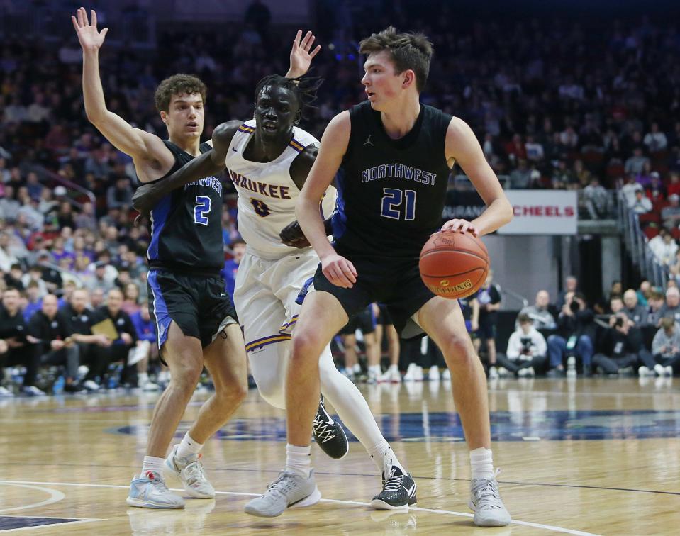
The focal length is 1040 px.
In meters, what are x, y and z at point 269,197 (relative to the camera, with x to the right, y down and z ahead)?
(-0.36, -0.36, 5.32)

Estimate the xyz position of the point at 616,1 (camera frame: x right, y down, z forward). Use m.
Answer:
(8.25, -7.97, 30.98)

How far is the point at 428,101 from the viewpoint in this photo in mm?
25672

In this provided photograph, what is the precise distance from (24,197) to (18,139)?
12.8 ft

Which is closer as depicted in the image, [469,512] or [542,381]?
[469,512]

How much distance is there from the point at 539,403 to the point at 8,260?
333 inches

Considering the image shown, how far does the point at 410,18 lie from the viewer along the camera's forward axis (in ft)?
98.2

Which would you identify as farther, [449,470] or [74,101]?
[74,101]

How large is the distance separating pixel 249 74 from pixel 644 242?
10685 mm

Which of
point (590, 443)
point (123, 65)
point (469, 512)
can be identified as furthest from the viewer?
point (123, 65)

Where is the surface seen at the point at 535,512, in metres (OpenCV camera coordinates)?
(0.81, 1.01, 4.29)

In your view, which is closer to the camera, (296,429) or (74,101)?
(296,429)

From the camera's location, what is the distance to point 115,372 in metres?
14.6

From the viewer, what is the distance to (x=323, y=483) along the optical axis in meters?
5.39

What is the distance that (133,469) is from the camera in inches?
241

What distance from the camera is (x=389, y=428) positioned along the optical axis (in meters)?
8.17

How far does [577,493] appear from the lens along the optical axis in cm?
477

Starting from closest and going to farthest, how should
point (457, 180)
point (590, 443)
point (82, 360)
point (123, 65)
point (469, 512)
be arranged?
1. point (469, 512)
2. point (590, 443)
3. point (82, 360)
4. point (457, 180)
5. point (123, 65)

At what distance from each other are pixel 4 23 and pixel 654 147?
15.8m

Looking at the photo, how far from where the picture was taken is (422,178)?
4457mm

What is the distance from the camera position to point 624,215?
21.0m

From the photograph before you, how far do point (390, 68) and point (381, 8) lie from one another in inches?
1035

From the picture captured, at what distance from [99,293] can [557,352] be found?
7.50m
